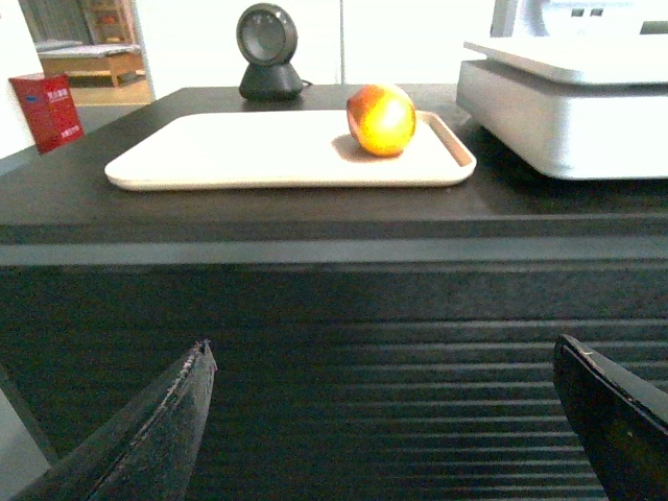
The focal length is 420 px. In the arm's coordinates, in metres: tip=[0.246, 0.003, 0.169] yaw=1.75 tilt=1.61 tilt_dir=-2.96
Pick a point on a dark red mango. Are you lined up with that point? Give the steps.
Dark red mango: at (380, 119)
Going straight down, the gripper lands at: (373, 493)
Offset right in the picture ≈ 0.026 m
Offset up in the picture ≈ 0.302 m
Picture right, in the arm's axes = (cos(yaw), sin(yaw)) = (cos(1.75), sin(1.75)) = (-0.178, 0.984)
Picture up, in the arm's axes = (-sin(yaw), cos(yaw)) = (-0.984, -0.178)
Move = offset right × picture right + offset up × picture up = 0.026 × (-0.178, 0.984) + 0.302 × (-0.984, -0.178) = (-0.302, -0.028) m
New position = tip + move = (0.246, 0.003) + (-0.302, -0.028) = (-0.056, -0.025) m
Length of the move = √((-0.302)² + (-0.028)²) = 0.303 m
Lined up (within 0.02 m)? 0.303 ≥ 0.02, so no
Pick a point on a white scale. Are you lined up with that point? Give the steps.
White scale: at (565, 115)
Going straight down, the gripper lands at: (373, 493)
Offset right in the picture ≈ 0.141 m
Offset up in the picture ≈ 0.211 m
Picture right, in the arm's axes = (cos(yaw), sin(yaw)) = (cos(1.75), sin(1.75)) = (-0.178, 0.984)
Picture up, in the arm's axes = (-sin(yaw), cos(yaw)) = (-0.984, -0.178)
Move = offset right × picture right + offset up × picture up = 0.141 × (-0.178, 0.984) + 0.211 × (-0.984, -0.178) = (-0.233, 0.101) m
New position = tip + move = (0.246, 0.003) + (-0.233, 0.101) = (0.013, 0.104) m
Length of the move = √((-0.233)² + 0.101²) = 0.254 m
Lined up (within 0.02 m)? 0.254 ≥ 0.02, so no
